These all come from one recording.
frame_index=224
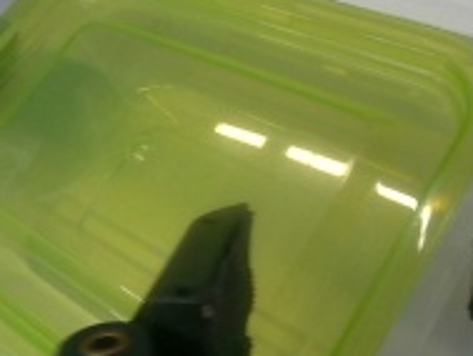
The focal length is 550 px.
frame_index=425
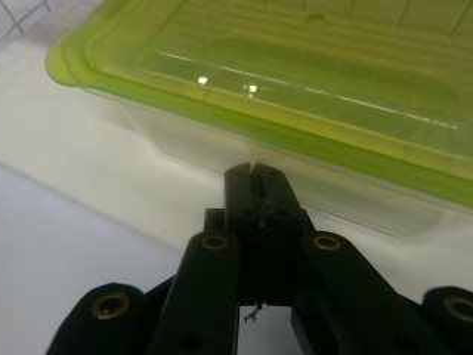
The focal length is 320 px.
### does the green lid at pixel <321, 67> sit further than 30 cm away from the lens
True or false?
False.

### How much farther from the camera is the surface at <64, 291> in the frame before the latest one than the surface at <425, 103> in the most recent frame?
2.9 cm.

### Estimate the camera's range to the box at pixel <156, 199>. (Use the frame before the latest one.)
About 19.0 cm.

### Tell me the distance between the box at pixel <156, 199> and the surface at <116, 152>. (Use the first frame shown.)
About 2.8 cm.

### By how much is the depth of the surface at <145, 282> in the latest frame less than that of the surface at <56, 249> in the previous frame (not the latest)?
6.9 cm.

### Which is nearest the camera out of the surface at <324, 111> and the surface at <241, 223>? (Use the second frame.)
The surface at <241, 223>.

